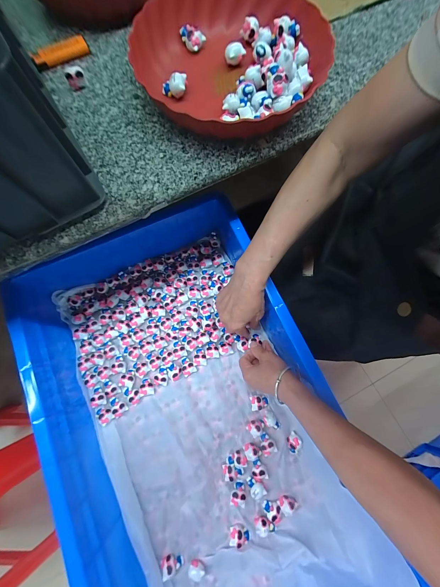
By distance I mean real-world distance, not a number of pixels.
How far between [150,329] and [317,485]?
0.406 m

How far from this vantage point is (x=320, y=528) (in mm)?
373

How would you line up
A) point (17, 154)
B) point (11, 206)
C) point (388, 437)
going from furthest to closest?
point (388, 437)
point (11, 206)
point (17, 154)

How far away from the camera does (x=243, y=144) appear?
303 mm

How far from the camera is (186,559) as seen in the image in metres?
0.379

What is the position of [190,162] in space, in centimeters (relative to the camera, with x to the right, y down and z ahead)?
(-3.8, -16.7, 29.8)

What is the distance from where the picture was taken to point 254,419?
0.431 metres

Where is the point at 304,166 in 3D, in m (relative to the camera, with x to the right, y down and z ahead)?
(0.107, -0.161, 0.294)

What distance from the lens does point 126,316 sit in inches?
18.36

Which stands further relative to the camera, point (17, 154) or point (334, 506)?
point (334, 506)

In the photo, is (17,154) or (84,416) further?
(84,416)

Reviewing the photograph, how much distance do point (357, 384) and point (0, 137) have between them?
112.8cm

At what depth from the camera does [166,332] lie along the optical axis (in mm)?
456

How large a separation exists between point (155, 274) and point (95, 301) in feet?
0.422

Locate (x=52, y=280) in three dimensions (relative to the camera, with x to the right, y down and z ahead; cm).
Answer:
(-31.3, -2.5, 43.5)

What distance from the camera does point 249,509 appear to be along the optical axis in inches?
15.67

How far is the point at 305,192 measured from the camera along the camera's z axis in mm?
294

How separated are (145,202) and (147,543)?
528mm

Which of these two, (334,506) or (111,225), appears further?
(334,506)

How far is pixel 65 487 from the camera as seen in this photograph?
0.311m

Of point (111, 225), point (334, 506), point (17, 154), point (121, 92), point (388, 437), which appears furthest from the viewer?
point (388, 437)

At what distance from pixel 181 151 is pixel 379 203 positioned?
32.0 cm

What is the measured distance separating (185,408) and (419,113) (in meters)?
0.506
